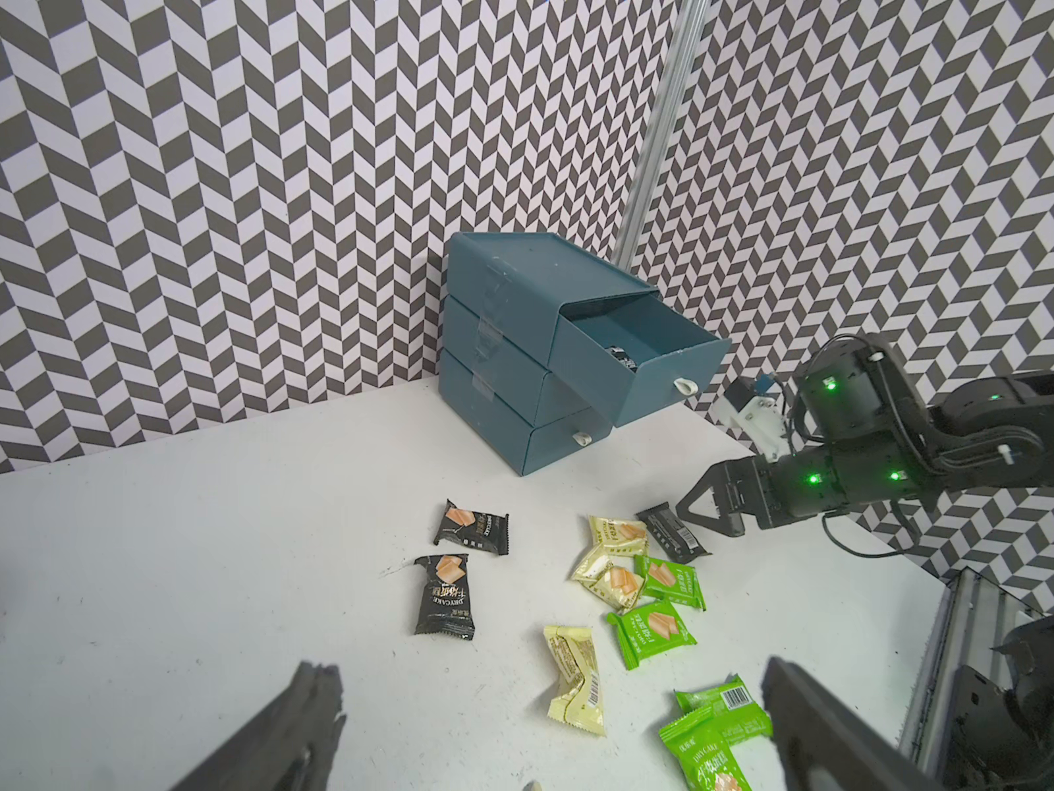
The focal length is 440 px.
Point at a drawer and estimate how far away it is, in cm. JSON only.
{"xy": [529, 388], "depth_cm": 52.0}
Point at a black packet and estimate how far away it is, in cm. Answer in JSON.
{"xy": [446, 594], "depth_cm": 41.5}
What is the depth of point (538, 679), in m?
0.39
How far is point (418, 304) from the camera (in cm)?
66.2
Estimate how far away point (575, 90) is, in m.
0.66
